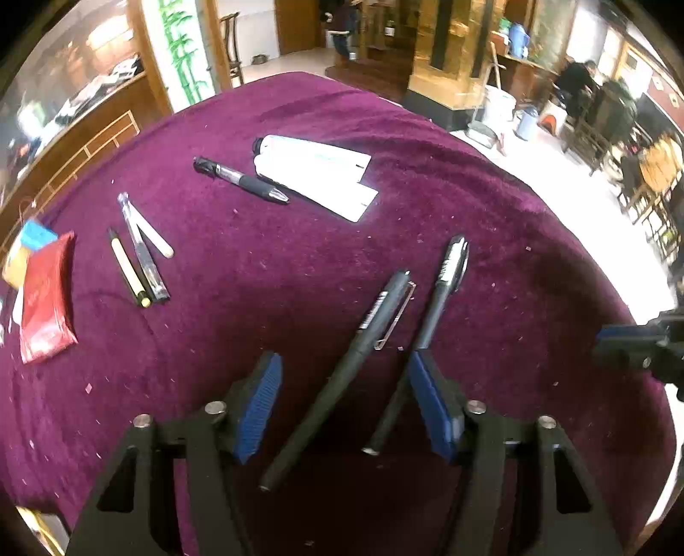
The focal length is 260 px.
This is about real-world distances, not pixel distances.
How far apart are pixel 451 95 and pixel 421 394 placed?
2018 millimetres

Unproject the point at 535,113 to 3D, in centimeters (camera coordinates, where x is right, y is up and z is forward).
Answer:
(177.7, 163.0, 151.0)

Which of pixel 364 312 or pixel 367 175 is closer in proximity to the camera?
pixel 364 312

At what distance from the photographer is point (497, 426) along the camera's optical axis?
0.063 meters

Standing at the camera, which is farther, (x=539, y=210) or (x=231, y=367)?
(x=539, y=210)

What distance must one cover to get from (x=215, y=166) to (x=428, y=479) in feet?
0.932

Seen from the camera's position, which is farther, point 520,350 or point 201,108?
point 201,108

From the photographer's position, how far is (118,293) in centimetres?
15.2

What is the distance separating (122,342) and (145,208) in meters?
0.137

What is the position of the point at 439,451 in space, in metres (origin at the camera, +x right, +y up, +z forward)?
(0.031, -0.053, 0.070)

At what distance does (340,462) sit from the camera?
0.108m

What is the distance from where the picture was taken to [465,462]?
0.193 feet

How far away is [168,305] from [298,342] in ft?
0.312

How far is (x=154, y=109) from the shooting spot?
0.581 meters

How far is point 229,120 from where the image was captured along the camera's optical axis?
268mm

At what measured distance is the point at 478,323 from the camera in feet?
0.459

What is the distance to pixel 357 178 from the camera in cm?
19.5

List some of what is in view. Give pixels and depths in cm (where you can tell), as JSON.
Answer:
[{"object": "white stick", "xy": [154, 235], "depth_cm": 17.0}, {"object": "black gel pen", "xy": [240, 180], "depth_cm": 19.4}, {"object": "metal clip", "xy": [380, 345], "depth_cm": 13.6}, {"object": "red packet", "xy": [44, 299]}]
